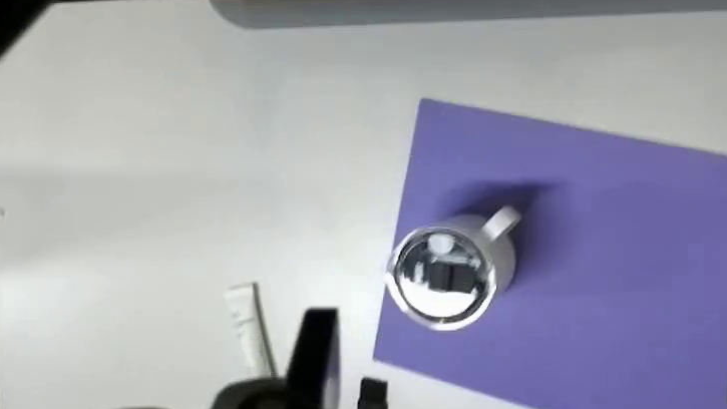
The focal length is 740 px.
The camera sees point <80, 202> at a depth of 827 millimeters.
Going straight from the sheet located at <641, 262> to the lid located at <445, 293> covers 176 millimeters.
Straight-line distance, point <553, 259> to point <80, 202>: 514 millimeters.
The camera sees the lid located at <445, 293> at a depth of 579 millimeters.
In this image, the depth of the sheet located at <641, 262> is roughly 613 millimeters.
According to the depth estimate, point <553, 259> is 641 millimeters from the camera.
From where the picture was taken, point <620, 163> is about 613 millimeters away.
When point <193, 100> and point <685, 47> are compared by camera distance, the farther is point <193, 100>.
